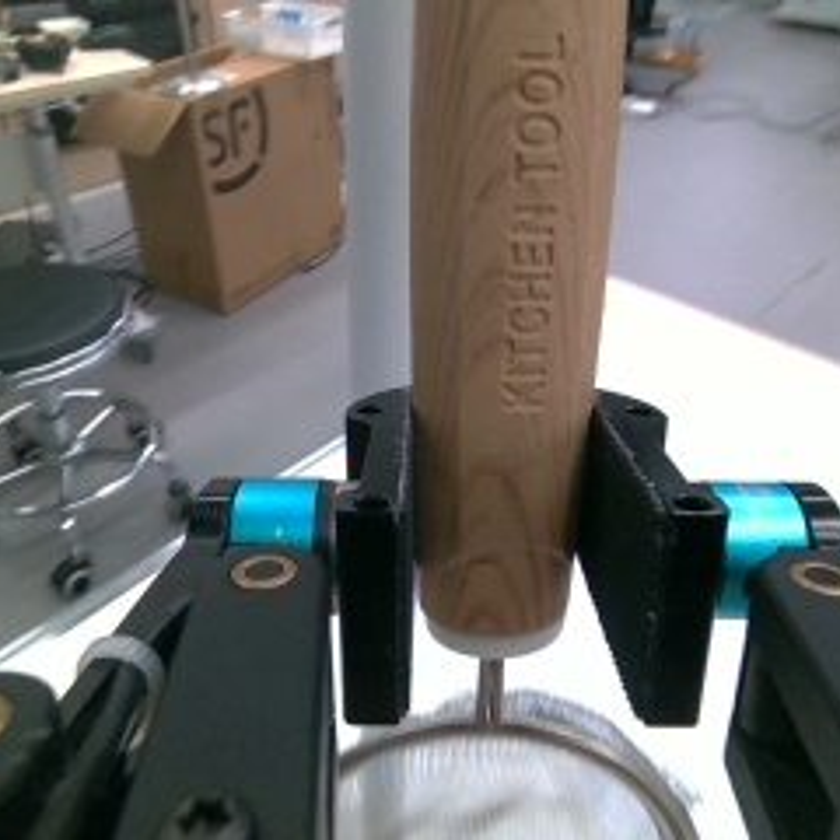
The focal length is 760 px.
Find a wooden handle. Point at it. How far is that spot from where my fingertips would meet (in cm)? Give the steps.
Where the fingertips would meet: pixel (492, 470), depth ≈ 11.4 cm
Wooden handle: pixel (516, 78), depth ≈ 8.0 cm
Forward = object depth - fingertip depth = 8.0 - 11.4 = -3.4 cm
Right of the fingertips ≈ 0.0 cm
Down from the fingertips ≈ -4.4 cm
Total distance = sqrt(forward^2 + right^2 + down^2) = sqrt((-3.4)^2 + 0.0^2 + (-4.4)^2) = 5.6 cm
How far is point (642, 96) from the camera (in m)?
3.648
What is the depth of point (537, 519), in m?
0.096
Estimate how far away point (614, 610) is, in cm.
8.8
